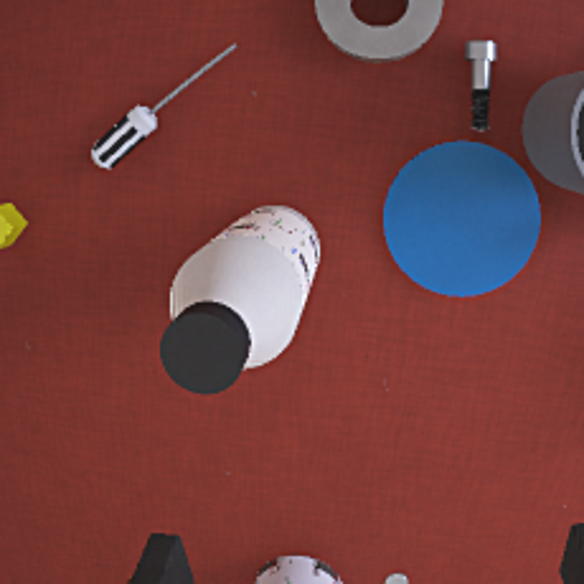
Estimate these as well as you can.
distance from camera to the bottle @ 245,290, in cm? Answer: 20.7
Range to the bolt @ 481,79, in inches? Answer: 11.2
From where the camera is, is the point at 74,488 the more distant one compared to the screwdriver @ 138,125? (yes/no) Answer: yes
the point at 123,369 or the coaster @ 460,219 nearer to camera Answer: coaster @ 460,219
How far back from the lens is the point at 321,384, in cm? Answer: 36.6
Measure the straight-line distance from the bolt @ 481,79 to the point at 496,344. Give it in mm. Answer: 169
